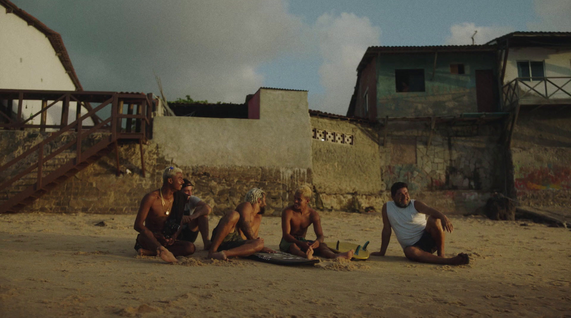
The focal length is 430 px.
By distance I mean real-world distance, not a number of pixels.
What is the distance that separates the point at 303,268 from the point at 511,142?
14380 millimetres

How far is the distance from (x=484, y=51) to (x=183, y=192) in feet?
49.9

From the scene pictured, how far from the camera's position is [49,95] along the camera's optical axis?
42.1 ft

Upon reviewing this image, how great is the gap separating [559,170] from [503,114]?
297 centimetres

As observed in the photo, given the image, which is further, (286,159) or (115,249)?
(286,159)

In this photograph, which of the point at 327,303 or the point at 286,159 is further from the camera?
the point at 286,159

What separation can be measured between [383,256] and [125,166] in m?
9.00

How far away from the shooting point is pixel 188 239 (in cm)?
620

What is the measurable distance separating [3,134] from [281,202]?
8.39m

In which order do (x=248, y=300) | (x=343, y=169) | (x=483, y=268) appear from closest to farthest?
(x=248, y=300)
(x=483, y=268)
(x=343, y=169)

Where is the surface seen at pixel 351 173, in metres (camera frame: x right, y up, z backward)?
(2.48, -0.53, -15.96)

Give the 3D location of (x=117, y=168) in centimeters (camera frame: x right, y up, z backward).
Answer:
(-492, -27, -1250)

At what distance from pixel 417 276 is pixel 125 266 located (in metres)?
3.15

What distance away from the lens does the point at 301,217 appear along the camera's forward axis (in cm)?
613

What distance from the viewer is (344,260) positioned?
5.32 m

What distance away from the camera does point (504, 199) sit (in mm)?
15055

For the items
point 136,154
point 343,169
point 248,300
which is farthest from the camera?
point 343,169

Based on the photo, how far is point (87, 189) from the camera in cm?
1235

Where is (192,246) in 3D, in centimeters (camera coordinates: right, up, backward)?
(-121, -114, -555)

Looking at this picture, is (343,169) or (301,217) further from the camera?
(343,169)

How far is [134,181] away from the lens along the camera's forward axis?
41.5ft

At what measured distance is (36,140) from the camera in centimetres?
1235

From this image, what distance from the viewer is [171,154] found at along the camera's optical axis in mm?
13180
